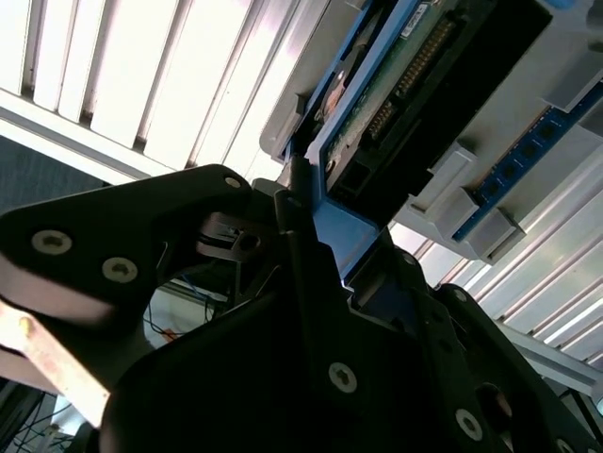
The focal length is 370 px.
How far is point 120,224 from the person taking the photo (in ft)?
0.26

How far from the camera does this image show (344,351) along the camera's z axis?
70 mm

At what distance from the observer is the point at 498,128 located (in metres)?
0.25

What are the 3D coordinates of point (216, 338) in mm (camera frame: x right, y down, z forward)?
(-15, 21, 68)

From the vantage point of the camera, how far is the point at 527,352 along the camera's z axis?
1.260 ft

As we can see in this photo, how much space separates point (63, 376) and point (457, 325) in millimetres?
98

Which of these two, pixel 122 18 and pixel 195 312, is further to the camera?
pixel 195 312

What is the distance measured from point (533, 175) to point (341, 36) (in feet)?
0.56

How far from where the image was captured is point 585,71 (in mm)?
218

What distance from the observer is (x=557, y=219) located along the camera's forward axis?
11.56 inches

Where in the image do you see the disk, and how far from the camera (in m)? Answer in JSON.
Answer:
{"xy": [396, 94], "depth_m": 0.105}

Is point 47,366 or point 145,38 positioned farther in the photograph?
point 145,38

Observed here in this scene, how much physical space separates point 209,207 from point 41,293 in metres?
0.04

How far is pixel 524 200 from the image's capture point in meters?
0.28

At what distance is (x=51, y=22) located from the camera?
0.23 m

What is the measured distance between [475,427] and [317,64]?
0.22m

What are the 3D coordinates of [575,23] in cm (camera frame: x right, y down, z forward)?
(15.7, -11.5, 21.1)

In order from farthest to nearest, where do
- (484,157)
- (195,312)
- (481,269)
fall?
(195,312), (481,269), (484,157)
